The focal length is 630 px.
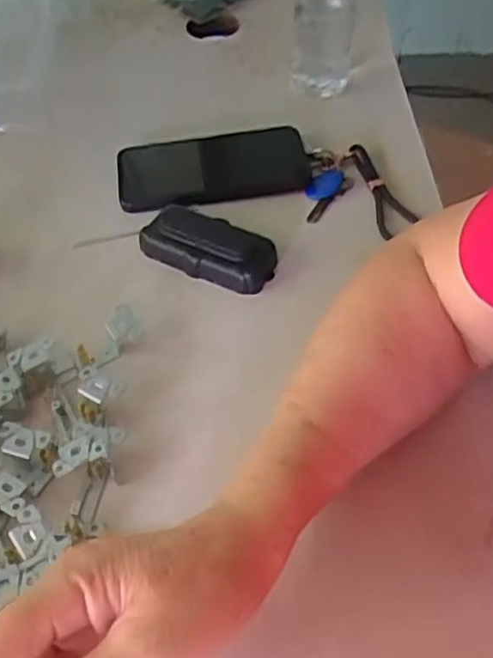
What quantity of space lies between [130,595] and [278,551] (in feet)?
0.232

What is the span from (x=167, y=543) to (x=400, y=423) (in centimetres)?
17.0

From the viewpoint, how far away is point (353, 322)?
375 millimetres

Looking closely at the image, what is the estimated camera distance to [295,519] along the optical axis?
292 mm

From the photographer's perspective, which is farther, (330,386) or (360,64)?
(360,64)

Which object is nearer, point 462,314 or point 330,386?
point 330,386

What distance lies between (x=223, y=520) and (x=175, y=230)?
0.285 m

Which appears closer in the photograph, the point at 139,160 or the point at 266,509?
the point at 266,509

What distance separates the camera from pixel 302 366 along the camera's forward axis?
0.358m

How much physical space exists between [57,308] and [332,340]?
0.229m

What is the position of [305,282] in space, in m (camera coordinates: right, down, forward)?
(0.046, -0.036, 0.504)

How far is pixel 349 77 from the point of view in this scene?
2.276 feet

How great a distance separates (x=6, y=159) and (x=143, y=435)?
300mm

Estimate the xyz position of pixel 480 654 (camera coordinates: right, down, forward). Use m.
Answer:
(0.124, 0.172, 0.327)

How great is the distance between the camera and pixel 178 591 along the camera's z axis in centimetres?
24.7

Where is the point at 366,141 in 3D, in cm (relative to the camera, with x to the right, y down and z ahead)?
(11.3, -17.7, 61.7)

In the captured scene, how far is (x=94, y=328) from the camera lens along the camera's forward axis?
1.520 ft

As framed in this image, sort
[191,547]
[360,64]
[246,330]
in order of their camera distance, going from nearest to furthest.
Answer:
1. [191,547]
2. [246,330]
3. [360,64]

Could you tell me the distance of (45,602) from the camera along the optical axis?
0.241 meters

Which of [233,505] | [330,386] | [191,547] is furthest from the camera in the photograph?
[330,386]

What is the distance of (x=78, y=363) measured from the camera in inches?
17.47

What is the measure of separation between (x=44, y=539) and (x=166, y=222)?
0.270 metres

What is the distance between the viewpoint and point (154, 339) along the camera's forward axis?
0.468m
